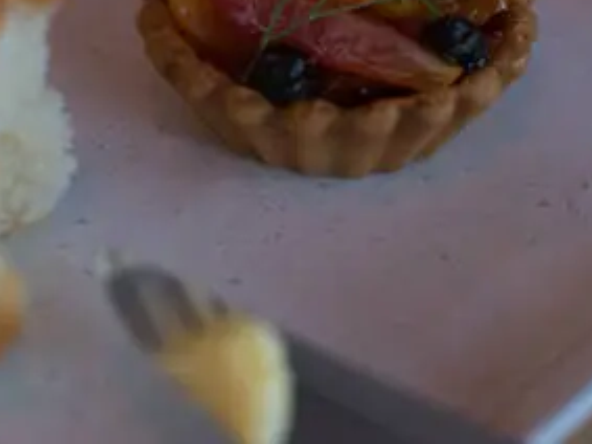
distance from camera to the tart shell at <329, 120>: 43.6 centimeters
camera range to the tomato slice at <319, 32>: 43.8 centimeters
